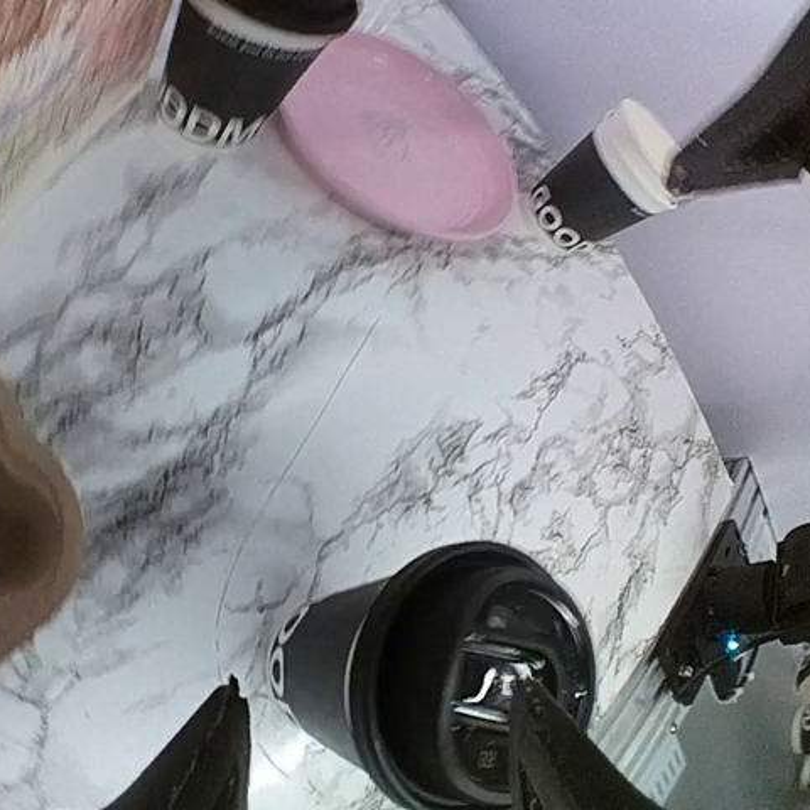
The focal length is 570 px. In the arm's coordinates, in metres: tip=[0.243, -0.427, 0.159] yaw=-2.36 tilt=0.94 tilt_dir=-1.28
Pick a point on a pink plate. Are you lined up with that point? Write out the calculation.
Pink plate: pixel (375, 122)
Going straight down, the gripper lands at: (184, 659)
Gap right in the picture ≈ 0.091 m
Gap up in the picture ≈ 0.346 m
Picture right, in the arm's axes = (cos(yaw), sin(yaw)) = (cos(-2.36), sin(-2.36)) = (-0.710, -0.704)
Picture up, in the arm's axes = (-sin(yaw), cos(yaw)) = (0.704, -0.710)
Move = gap right × picture right + gap up × picture up = 0.091 × (-0.710, -0.704) + 0.346 × (0.704, -0.710) = (0.179, -0.310) m
Target = tip + move = (0.243, -0.427) + (0.179, -0.310) = (0.422, -0.737) m
Distance to move = √(0.179² + (-0.310)²) = 0.358 m
Lined up (within 0.02 m)? 0.358 ≥ 0.02, so no
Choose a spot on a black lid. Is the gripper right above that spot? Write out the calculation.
Black lid: pixel (323, 24)
Going straight down, the gripper lands at: (184, 659)
Gap right in the picture ≈ 0.000 m
Gap up in the picture ≈ 0.258 m
Picture right, in the arm's axes = (cos(yaw), sin(yaw)) = (cos(-2.36), sin(-2.36)) = (-0.710, -0.704)
Picture up, in the arm's axes = (-sin(yaw), cos(yaw)) = (0.704, -0.710)
Move = gap right × picture right + gap up × picture up = 0.000 × (-0.710, -0.704) + 0.258 × (0.704, -0.710) = (0.182, -0.183) m
Target = tip + move = (0.243, -0.427) + (0.182, -0.183) = (0.425, -0.610) m
Distance to move = √(0.182² + (-0.183)²) = 0.258 m
Lined up (within 0.02 m)? 0.258 ≥ 0.02, so no
